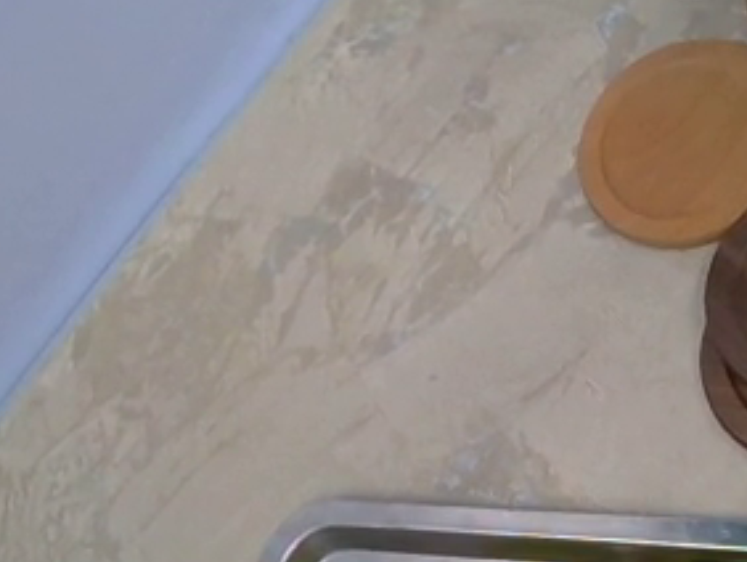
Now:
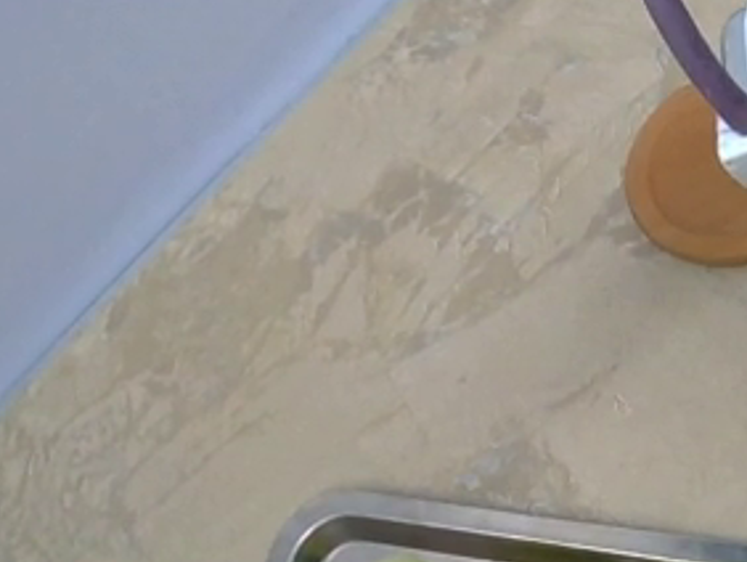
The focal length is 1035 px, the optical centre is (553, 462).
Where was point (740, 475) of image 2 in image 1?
[719, 451]
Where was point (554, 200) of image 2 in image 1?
[509, 186]
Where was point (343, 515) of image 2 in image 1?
[325, 526]
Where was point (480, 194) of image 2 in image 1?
[434, 187]
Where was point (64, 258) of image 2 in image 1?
[22, 290]
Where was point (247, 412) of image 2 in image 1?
[221, 429]
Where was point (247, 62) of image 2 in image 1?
[185, 72]
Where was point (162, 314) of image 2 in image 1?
[126, 337]
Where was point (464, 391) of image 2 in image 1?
[436, 389]
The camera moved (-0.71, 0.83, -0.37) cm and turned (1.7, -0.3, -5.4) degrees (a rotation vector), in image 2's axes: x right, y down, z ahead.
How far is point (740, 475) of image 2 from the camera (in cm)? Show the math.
In image 1: (719, 451)
Lens distortion: small
With the camera's turn undone = (719, 451) rotated by (-1.7, 0.3, 5.4) degrees = (723, 498)
Parallax in y = 498 - 475 = 23 px
Pixels from centre = 498 - 462 = 36 px
Depth = (focal length · move down - pixels from centre · move ahead) / parallax = (1035 · 0.83 - 36 · (-0.37)) / 23 = (859.05 - (-13.32)) / 23 = 872.37 / 23 = 37.9 cm
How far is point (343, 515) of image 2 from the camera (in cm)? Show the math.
In image 1: (325, 526)
Lens distortion: small
With the camera's turn undone = (325, 526) rotated by (-1.7, 0.3, 5.4) degrees = (324, 535)
Parallax in y = 535 - 515 = 20 px
Pixels from centre = 535 - 462 = 73 px
Depth = (focal length · move down - pixels from centre · move ahead) / parallax = (1035 · 0.83 - 73 · (-0.37)) / 20 = (859.05 - (-27.01)) / 20 = 886.06 / 20 = 44.3 cm
